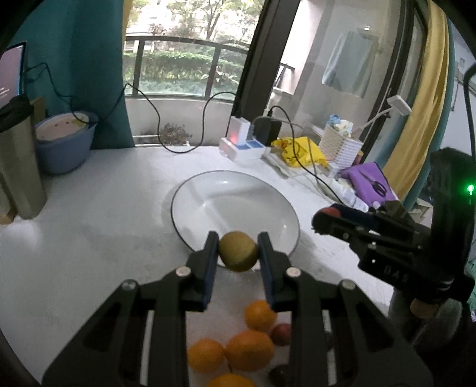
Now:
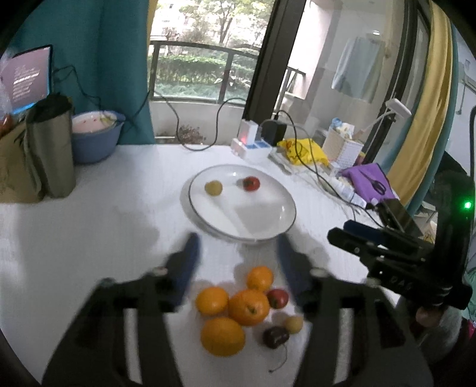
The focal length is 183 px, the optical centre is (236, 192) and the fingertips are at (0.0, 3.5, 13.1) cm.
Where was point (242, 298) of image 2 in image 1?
[239, 342]
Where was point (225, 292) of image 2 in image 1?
[217, 342]
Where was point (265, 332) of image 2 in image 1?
[271, 372]
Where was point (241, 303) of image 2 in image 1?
[238, 348]
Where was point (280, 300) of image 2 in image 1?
[286, 335]
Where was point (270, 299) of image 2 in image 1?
[274, 337]
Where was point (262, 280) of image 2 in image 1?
[263, 319]
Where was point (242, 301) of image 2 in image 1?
[239, 345]
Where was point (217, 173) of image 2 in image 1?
[204, 181]
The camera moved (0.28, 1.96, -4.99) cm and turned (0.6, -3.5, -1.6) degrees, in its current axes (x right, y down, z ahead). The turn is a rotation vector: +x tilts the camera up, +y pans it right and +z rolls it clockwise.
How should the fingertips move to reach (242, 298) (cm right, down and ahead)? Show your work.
In image 1: (239, 342)
Lens distortion: too large to triangulate
Estimated depth ≈ 15.8 cm
Right of the camera ≈ 0.6 cm
Down from the camera ≈ 10.4 cm
From the fingertips = (right, down, depth) - fingertips = (0.6, 10.4, 15.8) - (0.0, 3.5, 13.1) = (0.6, 6.9, 2.7) cm
If I closed now, would that point be between the fingertips? no
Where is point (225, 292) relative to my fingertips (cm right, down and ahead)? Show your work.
In image 1: (217, 342)
Lens distortion: too large to triangulate
Estimated depth ≈ 17.2 cm
Right of the camera ≈ -1.2 cm
Down from the camera ≈ 10.5 cm
From the fingertips = (right, down, depth) - fingertips = (-1.2, 10.5, 17.2) - (0.0, 3.5, 13.1) = (-1.2, 7.0, 4.1) cm
If I closed now, would that point be between the fingertips? no
